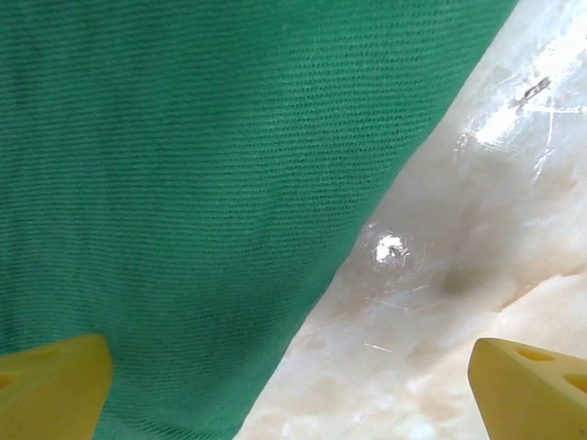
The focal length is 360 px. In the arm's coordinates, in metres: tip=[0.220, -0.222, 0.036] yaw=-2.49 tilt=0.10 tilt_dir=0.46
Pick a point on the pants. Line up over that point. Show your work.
Pants: pixel (184, 183)
Spot straight below the gripper: (295, 317)
Gap right in the image ≈ -0.028 m
Gap up in the image ≈ 0.042 m
Image right, in the arm's axes = (cos(yaw), sin(yaw)) = (cos(-2.49), sin(-2.49)) = (-0.795, -0.606)
Image up, in the arm's axes = (-sin(yaw), cos(yaw)) = (0.606, -0.795)
Move = gap right * image right + gap up * image up = -0.028 * (-0.795, -0.606) + 0.042 * (0.606, -0.795) = (0.048, -0.016) m
Target = tip + move = (0.220, -0.222) + (0.048, -0.016) = (0.268, -0.238) m
Distance to move = sqrt(0.048^2 + (-0.016)^2) = 0.051 m
Lined up before the move (within 0.02 m)? 0.051 >= 0.02, so no
